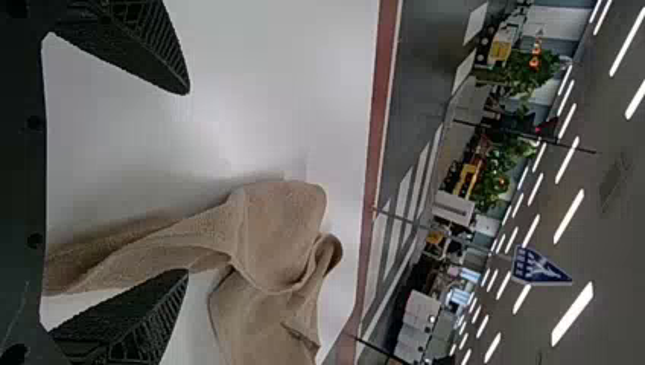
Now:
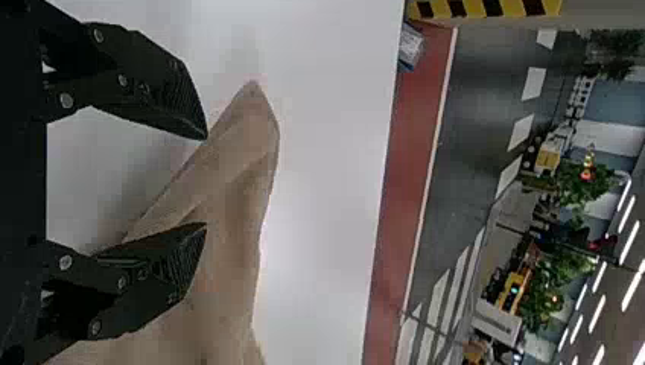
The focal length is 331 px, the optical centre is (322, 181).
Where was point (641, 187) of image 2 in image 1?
[578, 72]
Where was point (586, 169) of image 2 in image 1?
[534, 57]
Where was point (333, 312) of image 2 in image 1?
[339, 194]
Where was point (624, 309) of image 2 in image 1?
[557, 181]
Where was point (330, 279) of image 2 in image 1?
[335, 161]
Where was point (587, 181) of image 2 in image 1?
[535, 69]
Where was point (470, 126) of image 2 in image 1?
[429, 19]
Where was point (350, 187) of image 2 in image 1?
[348, 66]
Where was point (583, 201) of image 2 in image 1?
[530, 89]
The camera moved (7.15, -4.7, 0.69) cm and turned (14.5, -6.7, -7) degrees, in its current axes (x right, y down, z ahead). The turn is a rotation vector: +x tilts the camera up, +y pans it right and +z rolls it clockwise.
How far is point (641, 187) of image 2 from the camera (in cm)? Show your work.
In image 1: (578, 72)
Lens distortion: small
Corrected for the turn = (578, 72) rotated by (-14.5, 6.7, 7) degrees = (641, 189)
Disparity in y = 189 - 187 = 2 px, too small to triangulate
Depth by eye ≈ 895.9 cm
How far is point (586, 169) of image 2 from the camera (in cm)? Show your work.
In image 1: (534, 57)
Lens distortion: small
Corrected for the turn = (534, 57) rotated by (-14.5, 6.7, 7) degrees = (589, 169)
Disparity in x = 589 - 586 = 3 px, too small to triangulate
Depth by eye ≈ 738.4 cm
